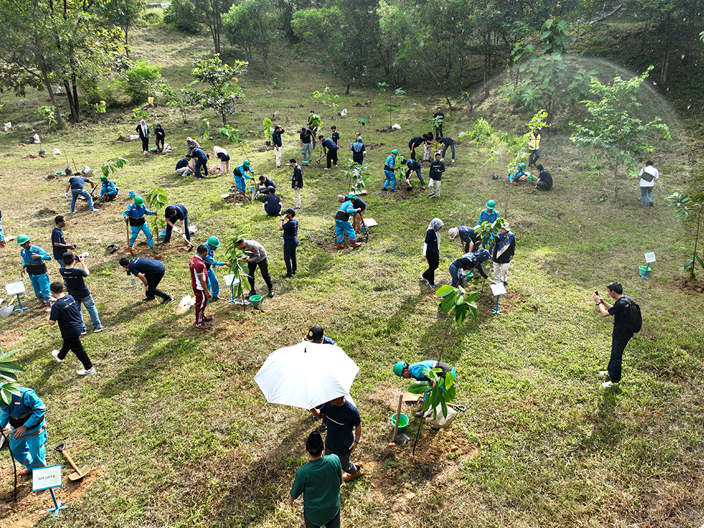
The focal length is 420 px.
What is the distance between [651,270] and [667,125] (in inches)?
538

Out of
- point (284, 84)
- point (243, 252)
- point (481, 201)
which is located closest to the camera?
point (243, 252)

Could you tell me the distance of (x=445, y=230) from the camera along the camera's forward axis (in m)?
14.0

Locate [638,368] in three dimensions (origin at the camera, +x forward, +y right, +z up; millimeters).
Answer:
(7730, 5408, -1973)

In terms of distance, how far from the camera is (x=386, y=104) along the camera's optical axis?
33.8 metres

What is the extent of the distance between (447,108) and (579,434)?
28.7 m

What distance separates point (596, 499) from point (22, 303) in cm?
1290

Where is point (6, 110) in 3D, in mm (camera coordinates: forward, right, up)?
(28476, -22561, 10053)

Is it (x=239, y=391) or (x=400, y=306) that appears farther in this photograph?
(x=400, y=306)

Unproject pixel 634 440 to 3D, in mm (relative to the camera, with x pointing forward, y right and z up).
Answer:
(6310, 4352, -2717)

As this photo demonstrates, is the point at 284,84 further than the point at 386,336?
Yes

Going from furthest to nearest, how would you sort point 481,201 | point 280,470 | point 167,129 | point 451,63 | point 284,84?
point 284,84
point 451,63
point 167,129
point 481,201
point 280,470

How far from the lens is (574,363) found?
7.97 m

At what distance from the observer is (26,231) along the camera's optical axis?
47.1 ft

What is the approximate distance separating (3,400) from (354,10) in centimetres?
4039

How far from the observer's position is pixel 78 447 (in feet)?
22.0

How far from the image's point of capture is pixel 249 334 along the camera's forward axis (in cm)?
930

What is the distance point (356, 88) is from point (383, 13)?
7132mm

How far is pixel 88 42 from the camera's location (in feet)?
82.9

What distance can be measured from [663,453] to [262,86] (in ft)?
128

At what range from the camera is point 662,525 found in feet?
17.0

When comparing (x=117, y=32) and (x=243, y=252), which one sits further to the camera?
(x=117, y=32)

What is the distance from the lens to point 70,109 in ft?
94.4
